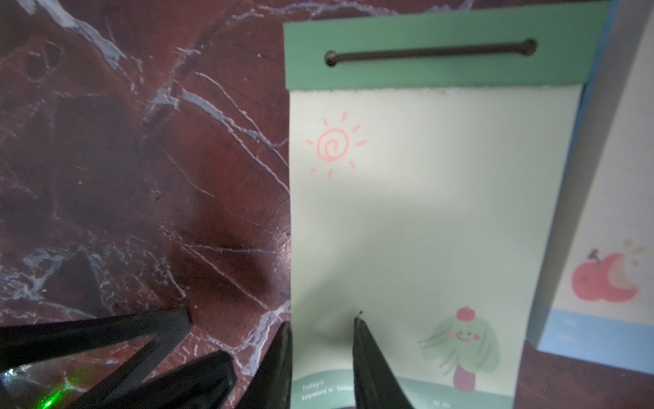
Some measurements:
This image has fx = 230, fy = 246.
Question: the small red sun doodle less than 200 mm from the end effector fingertips
(yes/no)
Answer: Yes

Question: how far do I still have to push forward to be even with the dark green header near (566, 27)
(in mm) Roughly is fine. Reply in plain English.
Answer: Estimated 18 mm.

Question: wrist view, how much up or down to line the jaws with the dark green header? (in mm) Roughly is fine. Reply in plain English.
Answer: Estimate: 100 mm up.

Question: Tell me the sideways distance I'd have to cover to line up with the dark green header. (in mm) Roughly is fine. Reply in plain English.
Answer: It comes to 70 mm right.

